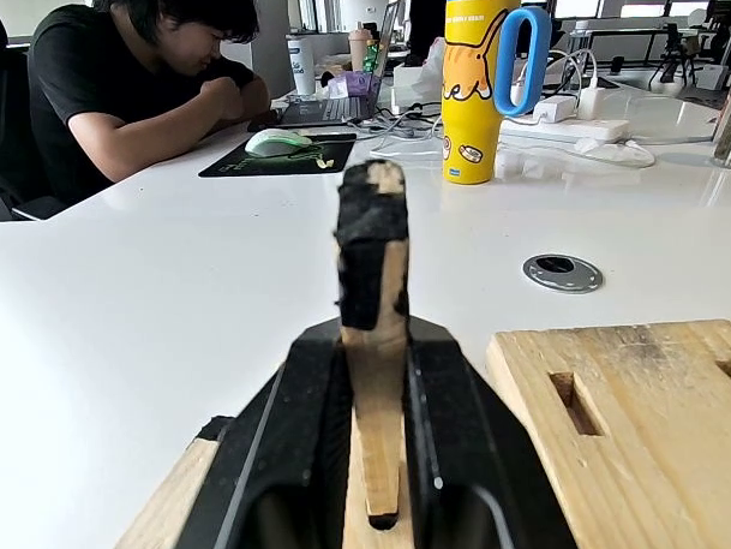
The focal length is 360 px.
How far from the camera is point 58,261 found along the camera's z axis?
15.08 inches

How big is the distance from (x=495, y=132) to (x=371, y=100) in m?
0.669

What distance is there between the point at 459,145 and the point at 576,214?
0.573 feet

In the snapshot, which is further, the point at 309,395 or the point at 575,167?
the point at 575,167

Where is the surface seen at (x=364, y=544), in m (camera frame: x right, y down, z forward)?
(0.000, 0.096, 0.123)

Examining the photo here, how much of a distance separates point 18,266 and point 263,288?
27.7 centimetres

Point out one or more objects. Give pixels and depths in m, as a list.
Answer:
- thin wooden crossbar (372,252): 0.064 m

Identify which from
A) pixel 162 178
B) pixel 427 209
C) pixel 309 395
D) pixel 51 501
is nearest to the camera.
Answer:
pixel 309 395

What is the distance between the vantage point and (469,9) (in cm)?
41.5

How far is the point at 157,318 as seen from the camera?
28.6 centimetres

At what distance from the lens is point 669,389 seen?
16.4cm

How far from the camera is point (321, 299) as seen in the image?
0.295 metres

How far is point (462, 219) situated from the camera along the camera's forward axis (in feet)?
1.353

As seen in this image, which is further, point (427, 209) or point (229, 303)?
point (427, 209)

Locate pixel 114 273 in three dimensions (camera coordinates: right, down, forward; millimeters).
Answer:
(-240, 0, 355)

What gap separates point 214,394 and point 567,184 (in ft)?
1.582

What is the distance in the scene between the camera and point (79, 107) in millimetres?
704

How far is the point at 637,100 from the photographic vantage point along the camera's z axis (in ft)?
3.095
